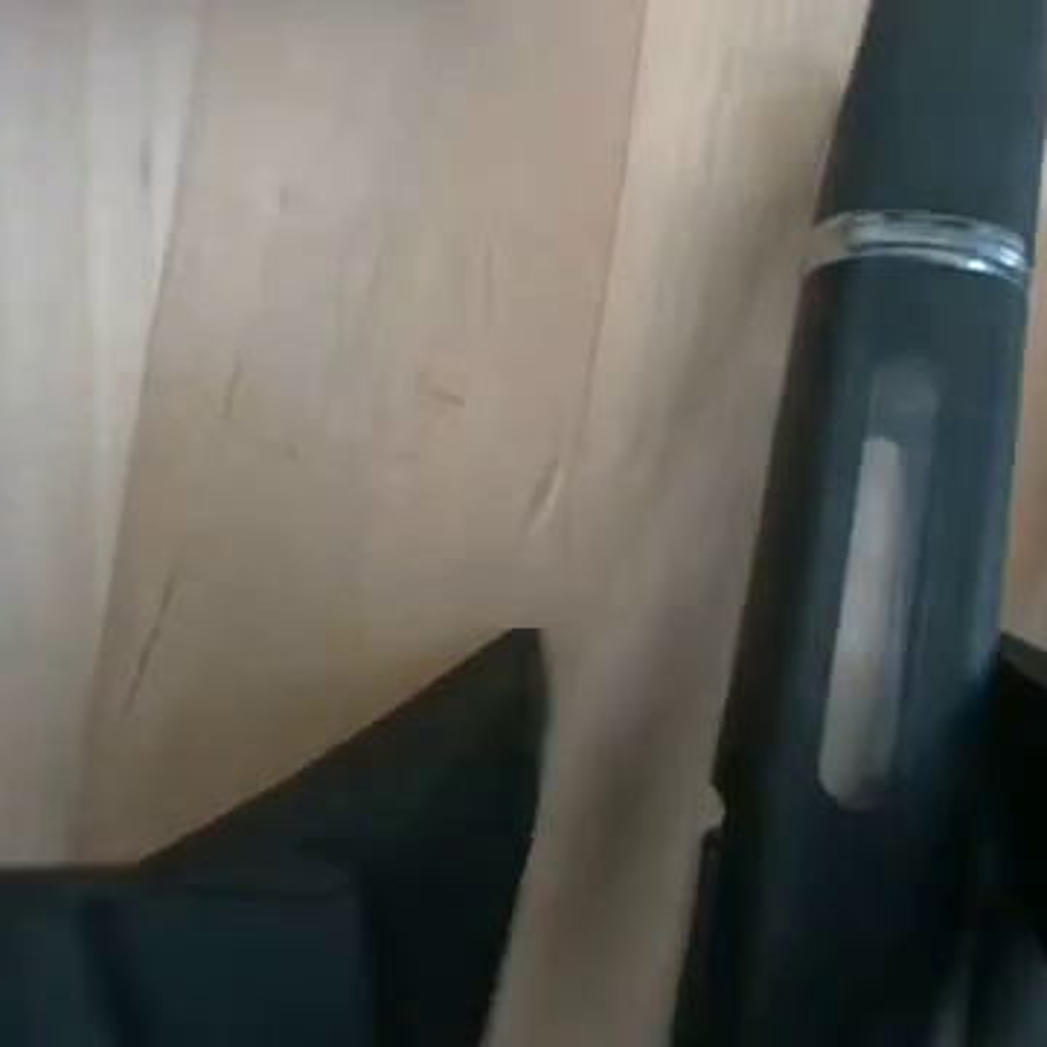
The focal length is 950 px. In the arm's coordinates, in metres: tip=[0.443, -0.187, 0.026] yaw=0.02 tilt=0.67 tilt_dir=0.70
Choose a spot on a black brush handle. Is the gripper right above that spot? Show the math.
Black brush handle: at (888, 524)
Going straight down, the gripper lands at: (739, 678)
Offset right in the picture ≈ -0.001 m
Offset up in the picture ≈ 0.017 m
Picture right, in the arm's axes = (cos(yaw), sin(yaw)) = (cos(0.02), sin(0.02)) = (1.000, 0.020)
Picture up, in the arm's axes = (-sin(yaw), cos(yaw)) = (-0.020, 1.000)
Move = offset right × picture right + offset up × picture up = -0.001 × (1.000, 0.020) + 0.017 × (-0.020, 1.000) = (-0.001, 0.017) m
Target = tip + move = (0.443, -0.187) + (-0.001, 0.017) = (0.442, -0.170) m
Distance to move = √((-0.001)² + 0.017²) = 0.017 m
Lined up (within 0.02 m)? 0.017 < 0.02, so yes
